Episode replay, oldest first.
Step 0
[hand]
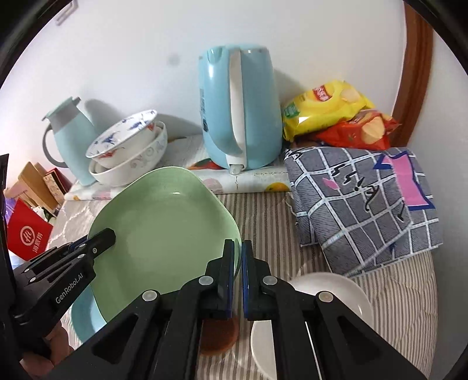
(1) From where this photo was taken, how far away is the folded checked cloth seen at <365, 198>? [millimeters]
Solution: 203
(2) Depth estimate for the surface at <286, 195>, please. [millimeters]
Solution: 277
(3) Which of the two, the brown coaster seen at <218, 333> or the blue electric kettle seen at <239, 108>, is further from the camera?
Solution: blue electric kettle
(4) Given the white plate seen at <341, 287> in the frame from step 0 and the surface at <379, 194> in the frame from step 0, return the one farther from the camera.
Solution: surface at <379, 194> in the frame from step 0
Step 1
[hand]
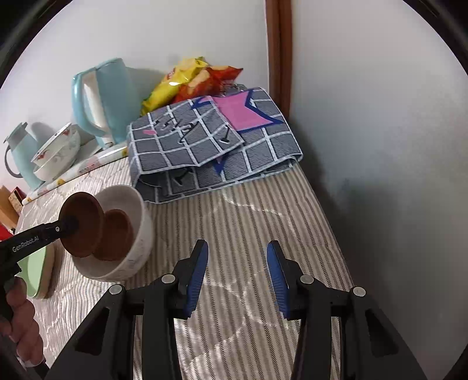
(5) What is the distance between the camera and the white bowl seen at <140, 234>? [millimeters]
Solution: 152
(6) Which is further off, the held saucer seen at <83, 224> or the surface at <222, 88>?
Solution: surface at <222, 88>
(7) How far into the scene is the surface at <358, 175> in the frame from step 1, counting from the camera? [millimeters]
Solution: 272
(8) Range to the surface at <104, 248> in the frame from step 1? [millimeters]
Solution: 163
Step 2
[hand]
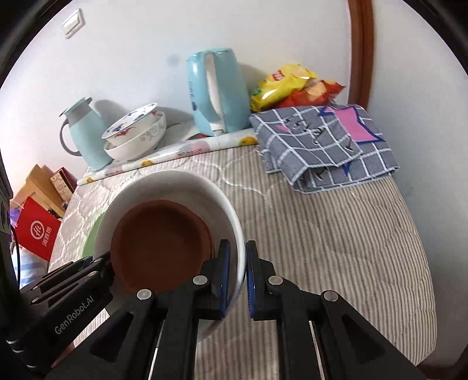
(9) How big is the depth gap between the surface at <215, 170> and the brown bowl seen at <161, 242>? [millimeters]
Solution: 233
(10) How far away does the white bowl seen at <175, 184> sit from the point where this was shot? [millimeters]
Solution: 131
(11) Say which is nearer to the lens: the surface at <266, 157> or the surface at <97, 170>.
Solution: surface at <266, 157>
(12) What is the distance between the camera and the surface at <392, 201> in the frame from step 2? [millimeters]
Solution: 239
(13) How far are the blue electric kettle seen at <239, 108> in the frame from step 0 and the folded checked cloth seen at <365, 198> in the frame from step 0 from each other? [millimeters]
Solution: 212
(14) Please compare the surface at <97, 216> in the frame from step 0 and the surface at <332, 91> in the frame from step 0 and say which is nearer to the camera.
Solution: surface at <97, 216> in the frame from step 0
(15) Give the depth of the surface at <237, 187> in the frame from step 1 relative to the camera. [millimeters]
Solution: 249
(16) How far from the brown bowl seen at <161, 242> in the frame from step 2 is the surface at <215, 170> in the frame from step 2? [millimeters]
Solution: 248
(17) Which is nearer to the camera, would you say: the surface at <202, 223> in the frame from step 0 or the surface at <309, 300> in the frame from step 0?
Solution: surface at <309, 300> in the frame from step 0
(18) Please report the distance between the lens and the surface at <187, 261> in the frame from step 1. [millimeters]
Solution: 92
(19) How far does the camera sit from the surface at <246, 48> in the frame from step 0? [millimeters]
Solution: 169
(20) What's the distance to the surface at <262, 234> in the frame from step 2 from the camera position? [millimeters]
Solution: 255
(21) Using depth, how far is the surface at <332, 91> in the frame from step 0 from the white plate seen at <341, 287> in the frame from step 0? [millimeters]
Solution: 317
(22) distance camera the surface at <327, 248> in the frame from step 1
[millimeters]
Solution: 190
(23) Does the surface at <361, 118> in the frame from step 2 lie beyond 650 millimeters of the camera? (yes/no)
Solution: no
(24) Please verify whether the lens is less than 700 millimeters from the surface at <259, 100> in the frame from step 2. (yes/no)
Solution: yes
